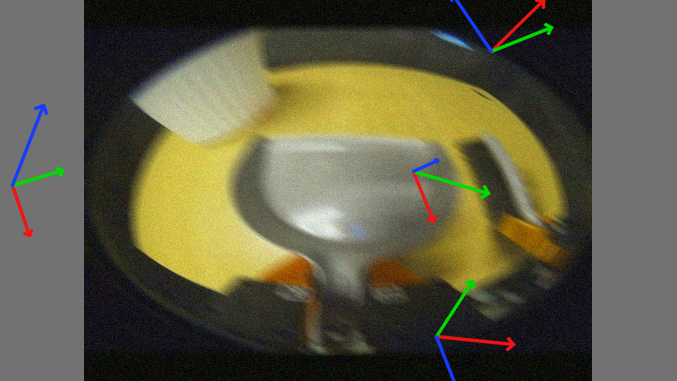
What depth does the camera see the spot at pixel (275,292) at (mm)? about 66 mm
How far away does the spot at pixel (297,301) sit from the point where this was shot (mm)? about 61 mm
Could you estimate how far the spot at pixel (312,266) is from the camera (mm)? about 100 mm
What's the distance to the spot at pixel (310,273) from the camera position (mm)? about 92 mm
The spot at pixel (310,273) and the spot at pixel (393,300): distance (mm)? about 54 mm
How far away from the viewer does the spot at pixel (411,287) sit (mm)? about 67 mm
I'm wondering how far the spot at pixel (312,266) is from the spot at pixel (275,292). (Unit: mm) about 37 mm
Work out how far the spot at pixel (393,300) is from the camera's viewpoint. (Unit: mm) about 59 mm
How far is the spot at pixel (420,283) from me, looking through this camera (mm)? about 70 mm
